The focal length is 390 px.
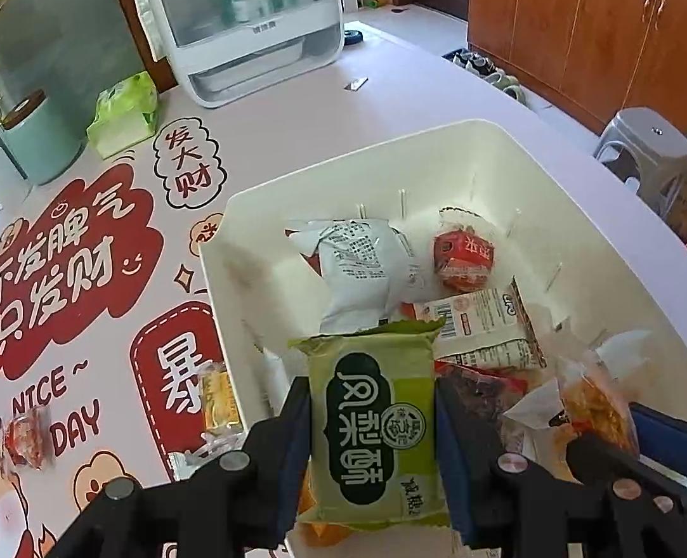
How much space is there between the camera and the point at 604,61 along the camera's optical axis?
47.26 inches

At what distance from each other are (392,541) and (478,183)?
0.294 m

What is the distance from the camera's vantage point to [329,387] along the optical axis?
0.107 metres

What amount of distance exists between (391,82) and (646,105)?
1.406 m

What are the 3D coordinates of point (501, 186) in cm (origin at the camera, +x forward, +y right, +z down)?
(30.4, 13.2, -7.9)

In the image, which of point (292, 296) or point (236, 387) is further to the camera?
point (292, 296)

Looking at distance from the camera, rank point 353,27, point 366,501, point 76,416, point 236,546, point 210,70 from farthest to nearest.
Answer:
point 353,27 → point 210,70 → point 76,416 → point 366,501 → point 236,546

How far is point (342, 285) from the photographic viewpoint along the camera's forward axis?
252mm

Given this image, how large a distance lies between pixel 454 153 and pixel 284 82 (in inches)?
13.53

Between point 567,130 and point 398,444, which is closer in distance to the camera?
point 398,444

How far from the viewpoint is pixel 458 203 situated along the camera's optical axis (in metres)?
0.342

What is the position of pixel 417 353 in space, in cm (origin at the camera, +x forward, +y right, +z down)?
(11.0, 2.1, 2.2)

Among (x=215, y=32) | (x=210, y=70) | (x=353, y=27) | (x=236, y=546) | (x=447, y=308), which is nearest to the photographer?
(x=236, y=546)

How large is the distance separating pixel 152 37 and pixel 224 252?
0.454m

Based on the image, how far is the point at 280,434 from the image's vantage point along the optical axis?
0.090 meters

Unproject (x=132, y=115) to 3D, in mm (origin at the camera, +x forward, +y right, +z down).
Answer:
(460, -301, -232)

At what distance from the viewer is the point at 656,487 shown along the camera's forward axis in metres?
0.071

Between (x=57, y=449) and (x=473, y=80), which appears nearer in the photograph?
(x=57, y=449)

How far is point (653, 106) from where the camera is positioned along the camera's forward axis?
1.098 meters

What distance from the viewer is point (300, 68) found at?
52.6 centimetres

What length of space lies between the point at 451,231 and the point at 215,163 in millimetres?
291

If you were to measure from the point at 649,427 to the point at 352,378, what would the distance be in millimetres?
112

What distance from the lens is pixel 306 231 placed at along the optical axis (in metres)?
0.282
